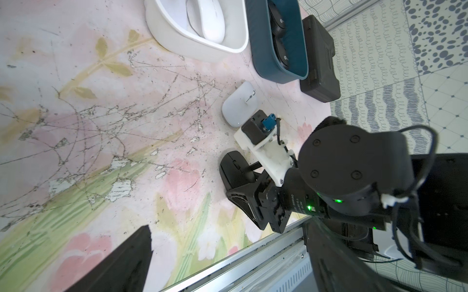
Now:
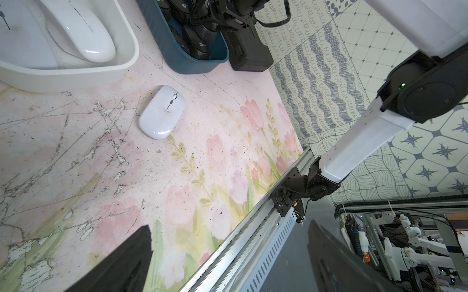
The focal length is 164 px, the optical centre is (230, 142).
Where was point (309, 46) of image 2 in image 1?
[381, 95]
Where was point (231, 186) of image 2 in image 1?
hidden
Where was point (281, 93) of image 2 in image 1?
hidden
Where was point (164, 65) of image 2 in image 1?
[250, 64]
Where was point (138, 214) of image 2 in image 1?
[197, 180]
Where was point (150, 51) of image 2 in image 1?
[244, 49]
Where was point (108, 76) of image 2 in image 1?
[219, 54]
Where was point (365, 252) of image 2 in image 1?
out of view
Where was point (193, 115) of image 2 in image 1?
hidden
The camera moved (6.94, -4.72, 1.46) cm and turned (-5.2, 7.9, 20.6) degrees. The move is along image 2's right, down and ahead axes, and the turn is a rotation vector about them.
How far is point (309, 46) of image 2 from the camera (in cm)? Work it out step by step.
Same point in image 1: (381, 95)
Lens distortion: small, but non-square pixels can throw off triangulation
Estimated depth ~ 65.8 cm
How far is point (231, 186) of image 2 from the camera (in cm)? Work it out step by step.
Same point in image 1: hidden, so can't triangulate
Estimated depth ~ 38.4 cm
